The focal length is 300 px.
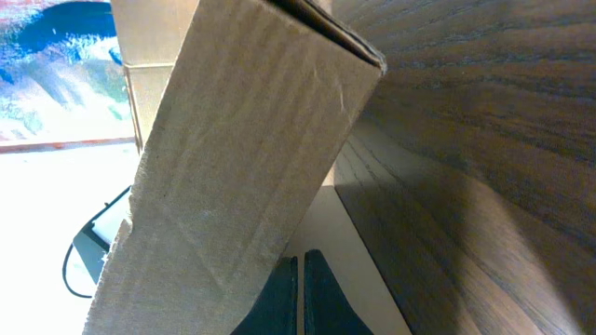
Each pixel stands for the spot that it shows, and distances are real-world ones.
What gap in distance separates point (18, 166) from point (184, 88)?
1.294 meters

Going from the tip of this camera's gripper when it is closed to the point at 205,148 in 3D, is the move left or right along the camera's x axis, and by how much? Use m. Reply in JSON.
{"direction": "left", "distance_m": 0.024}

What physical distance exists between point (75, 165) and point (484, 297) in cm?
123.8

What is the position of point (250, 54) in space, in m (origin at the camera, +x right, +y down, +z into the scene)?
(-0.011, -0.028, 0.074)

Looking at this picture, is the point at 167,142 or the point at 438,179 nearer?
the point at 167,142

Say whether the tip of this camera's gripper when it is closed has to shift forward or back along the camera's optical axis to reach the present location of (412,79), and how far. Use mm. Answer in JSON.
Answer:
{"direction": "forward", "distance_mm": 19}

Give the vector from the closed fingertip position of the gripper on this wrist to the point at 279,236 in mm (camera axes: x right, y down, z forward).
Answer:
(-5, -13, 0)

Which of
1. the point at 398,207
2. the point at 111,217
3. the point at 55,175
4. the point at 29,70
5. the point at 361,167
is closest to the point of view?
the point at 398,207

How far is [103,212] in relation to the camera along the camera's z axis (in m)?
0.438

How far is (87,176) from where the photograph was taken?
1.039 m

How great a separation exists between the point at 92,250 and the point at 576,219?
51.5 centimetres

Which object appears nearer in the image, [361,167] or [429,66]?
[429,66]

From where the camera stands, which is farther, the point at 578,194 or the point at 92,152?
the point at 92,152

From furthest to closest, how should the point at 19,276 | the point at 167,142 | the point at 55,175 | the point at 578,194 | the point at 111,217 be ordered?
the point at 19,276
the point at 55,175
the point at 111,217
the point at 167,142
the point at 578,194

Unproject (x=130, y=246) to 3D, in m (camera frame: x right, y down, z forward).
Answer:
(-0.051, 0.025, 0.093)

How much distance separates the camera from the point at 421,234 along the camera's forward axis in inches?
4.65

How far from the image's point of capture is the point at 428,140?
10.7cm

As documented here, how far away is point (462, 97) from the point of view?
0.086 meters

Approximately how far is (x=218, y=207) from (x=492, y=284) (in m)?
0.079

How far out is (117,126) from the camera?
3.275 ft

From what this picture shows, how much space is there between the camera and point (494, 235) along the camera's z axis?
3.09 inches

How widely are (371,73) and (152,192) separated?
69 millimetres

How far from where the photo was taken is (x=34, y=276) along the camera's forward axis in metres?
1.121

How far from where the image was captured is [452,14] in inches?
3.38

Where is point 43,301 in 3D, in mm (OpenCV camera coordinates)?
(-966, 518, 1149)

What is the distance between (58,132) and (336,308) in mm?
1225

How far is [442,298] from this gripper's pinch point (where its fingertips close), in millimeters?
56
